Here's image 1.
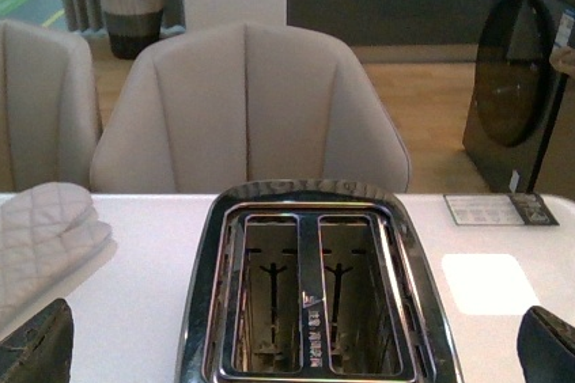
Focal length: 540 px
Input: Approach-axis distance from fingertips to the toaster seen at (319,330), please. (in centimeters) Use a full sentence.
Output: Counting only the direction the gripper points, the toaster seen at (319,330) is ahead of the jaw tips by 15.3 centimeters.
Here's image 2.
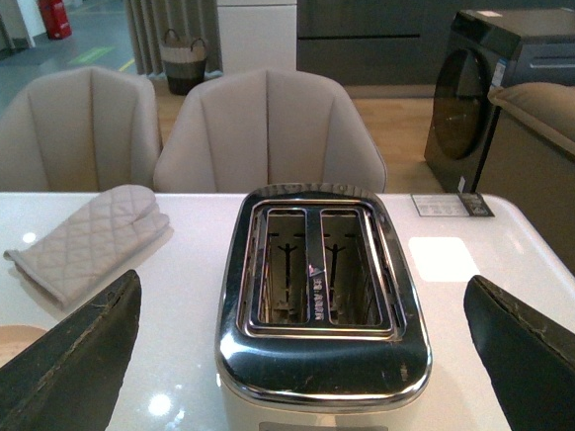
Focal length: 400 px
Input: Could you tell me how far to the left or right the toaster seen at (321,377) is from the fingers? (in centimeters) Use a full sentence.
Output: Laterally, the toaster seen at (321,377) lies away from the gripper tips by 2.5 centimeters to the right.
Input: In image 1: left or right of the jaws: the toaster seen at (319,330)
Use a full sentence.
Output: Compared with the jaws, the toaster seen at (319,330) is off to the right.
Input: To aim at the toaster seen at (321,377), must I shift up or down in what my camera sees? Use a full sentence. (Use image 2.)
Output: Judging by the wrist camera, the tool tip reaches alignment with the toaster seen at (321,377) by moving down.
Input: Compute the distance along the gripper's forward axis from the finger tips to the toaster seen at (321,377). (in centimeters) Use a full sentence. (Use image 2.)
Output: The along-axis distance from the fingertips to the toaster seen at (321,377) works out to 8.2 centimeters.
